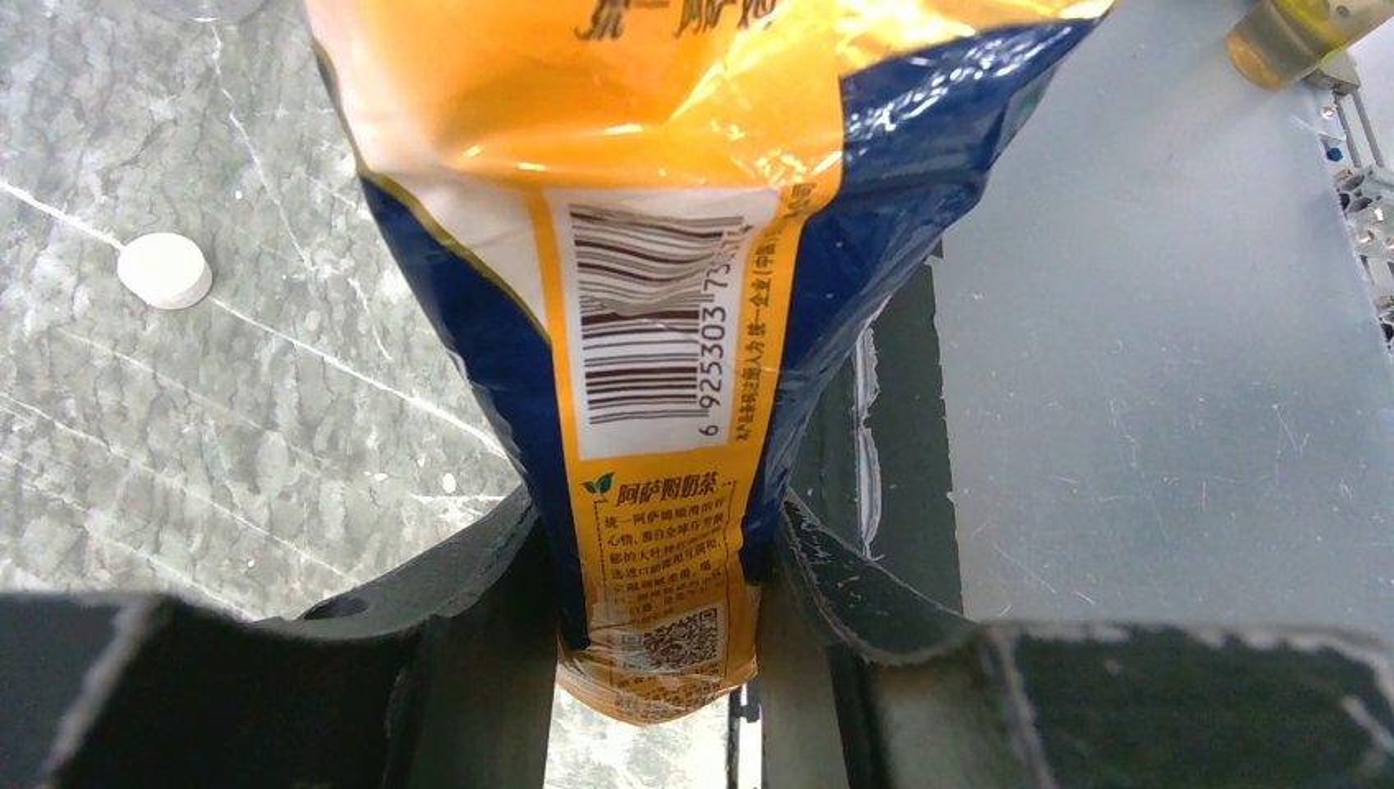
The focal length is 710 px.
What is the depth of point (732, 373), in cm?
7.3
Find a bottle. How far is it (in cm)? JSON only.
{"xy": [1289, 32], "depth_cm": 56.7}
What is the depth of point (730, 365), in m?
0.072
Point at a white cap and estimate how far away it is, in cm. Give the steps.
Position in the image: (161, 267)
Opposite edges: (140, 297), (193, 243)
Size in the image = √((193 - 140)² + (297 - 243)²) = 76 px
Real size ≈ 3.1 cm
Depth = focal length · real size / size in the image = 710 · 3.1 / 76 = 29.0 cm
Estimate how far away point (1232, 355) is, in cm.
47.4
